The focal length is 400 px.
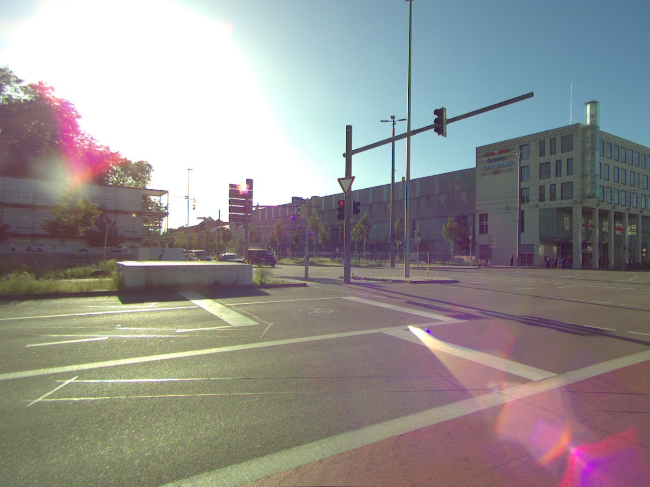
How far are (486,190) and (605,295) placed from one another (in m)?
63.3

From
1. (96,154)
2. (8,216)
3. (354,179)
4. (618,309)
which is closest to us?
(618,309)

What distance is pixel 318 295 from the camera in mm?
11122

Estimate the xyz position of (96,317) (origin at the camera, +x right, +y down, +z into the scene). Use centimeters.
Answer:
(-436, 135, 766)

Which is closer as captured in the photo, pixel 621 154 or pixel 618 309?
pixel 618 309

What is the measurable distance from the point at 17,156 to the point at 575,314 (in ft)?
187

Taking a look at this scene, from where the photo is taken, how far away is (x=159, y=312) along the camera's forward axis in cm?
804

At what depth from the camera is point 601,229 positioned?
70775 mm

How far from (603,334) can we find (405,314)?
348 centimetres

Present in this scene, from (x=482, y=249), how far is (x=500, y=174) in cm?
1312

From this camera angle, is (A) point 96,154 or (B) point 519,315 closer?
(B) point 519,315

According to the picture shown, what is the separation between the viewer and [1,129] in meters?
45.3

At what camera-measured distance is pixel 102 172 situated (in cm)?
6196

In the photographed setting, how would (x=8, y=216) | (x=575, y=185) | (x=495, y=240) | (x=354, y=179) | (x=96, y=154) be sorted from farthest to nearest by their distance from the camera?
(x=495, y=240) > (x=575, y=185) > (x=96, y=154) > (x=8, y=216) > (x=354, y=179)

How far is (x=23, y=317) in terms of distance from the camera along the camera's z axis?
7.39 m

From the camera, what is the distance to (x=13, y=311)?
7.97m

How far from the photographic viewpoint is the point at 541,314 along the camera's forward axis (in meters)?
8.94

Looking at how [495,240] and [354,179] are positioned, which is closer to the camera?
[354,179]

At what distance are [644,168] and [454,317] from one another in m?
86.5

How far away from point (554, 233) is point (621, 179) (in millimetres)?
17973

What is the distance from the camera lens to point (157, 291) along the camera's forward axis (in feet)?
37.2

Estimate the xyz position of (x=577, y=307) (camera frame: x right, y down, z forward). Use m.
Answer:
(6.38, 1.55, 10.06)

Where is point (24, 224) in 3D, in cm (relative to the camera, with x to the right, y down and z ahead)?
(-2949, -181, 3946)
